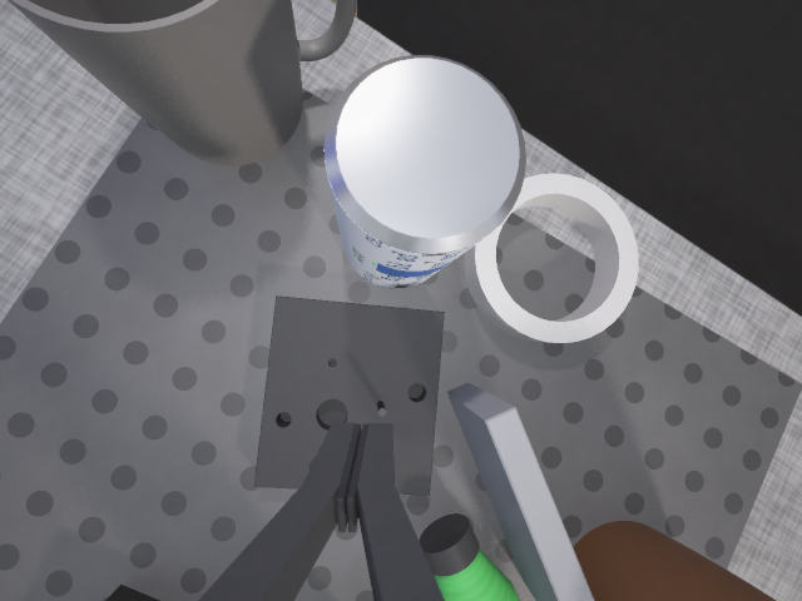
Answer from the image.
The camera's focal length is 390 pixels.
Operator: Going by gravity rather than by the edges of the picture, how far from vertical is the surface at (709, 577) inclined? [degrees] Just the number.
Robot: 2
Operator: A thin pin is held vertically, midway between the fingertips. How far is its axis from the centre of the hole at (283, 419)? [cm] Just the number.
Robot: 4.5
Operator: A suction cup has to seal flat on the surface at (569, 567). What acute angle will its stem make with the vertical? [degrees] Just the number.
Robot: 0
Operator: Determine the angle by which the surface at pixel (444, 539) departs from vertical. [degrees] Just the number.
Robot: 0
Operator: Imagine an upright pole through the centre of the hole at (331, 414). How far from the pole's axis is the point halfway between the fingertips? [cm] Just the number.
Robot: 2.0
